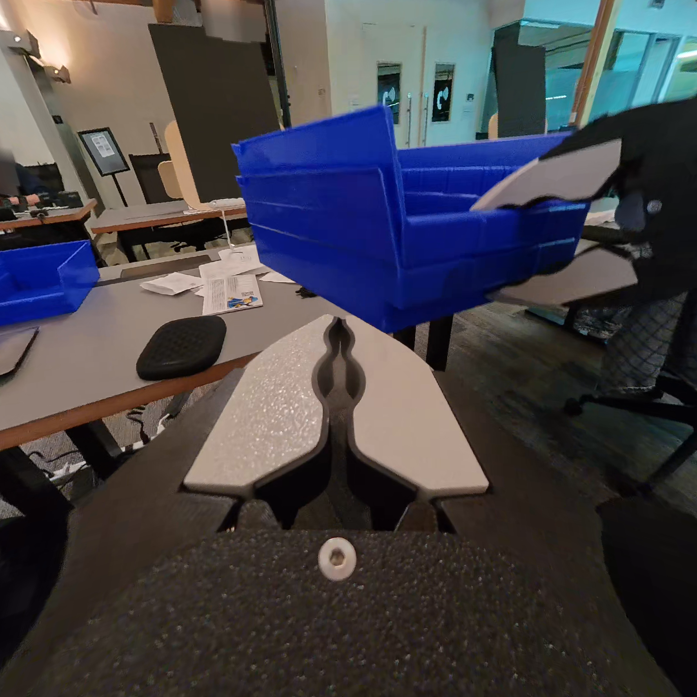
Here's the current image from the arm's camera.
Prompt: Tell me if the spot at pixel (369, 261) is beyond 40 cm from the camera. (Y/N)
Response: N

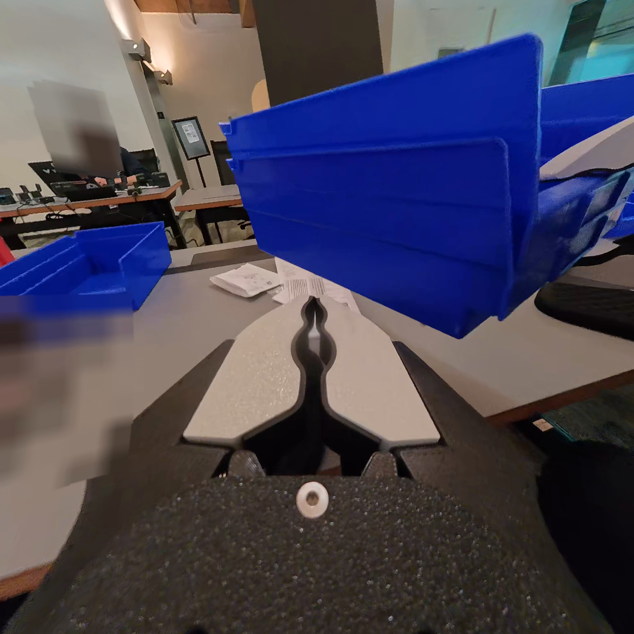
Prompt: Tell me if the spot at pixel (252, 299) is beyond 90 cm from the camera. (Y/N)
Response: N

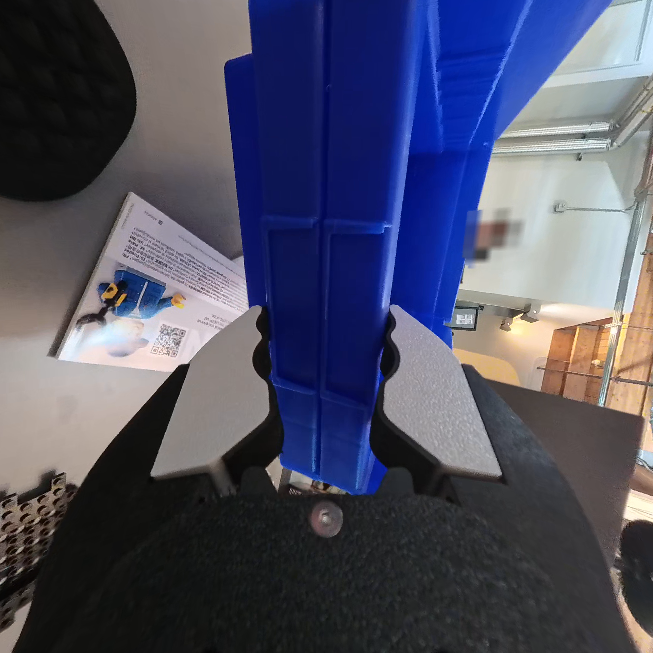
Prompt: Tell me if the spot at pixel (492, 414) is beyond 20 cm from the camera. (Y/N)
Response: N

